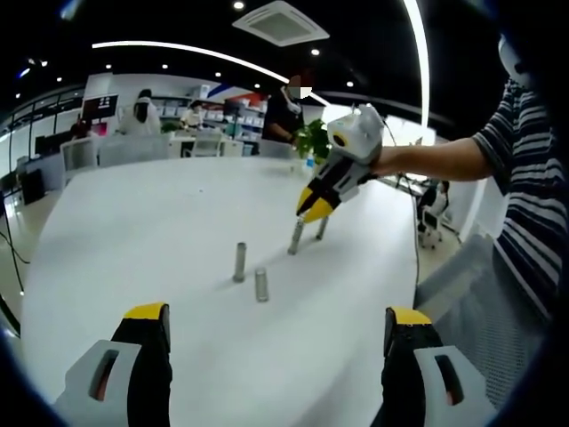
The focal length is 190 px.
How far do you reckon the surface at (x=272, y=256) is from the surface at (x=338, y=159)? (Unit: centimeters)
19.5 centimeters
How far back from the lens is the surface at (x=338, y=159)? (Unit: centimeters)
28.7 centimeters
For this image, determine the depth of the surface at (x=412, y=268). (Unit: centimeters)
34.8 centimeters
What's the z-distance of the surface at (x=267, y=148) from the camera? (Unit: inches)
56.8 inches
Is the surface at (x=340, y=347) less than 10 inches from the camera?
Yes
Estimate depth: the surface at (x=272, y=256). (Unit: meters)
0.311 meters
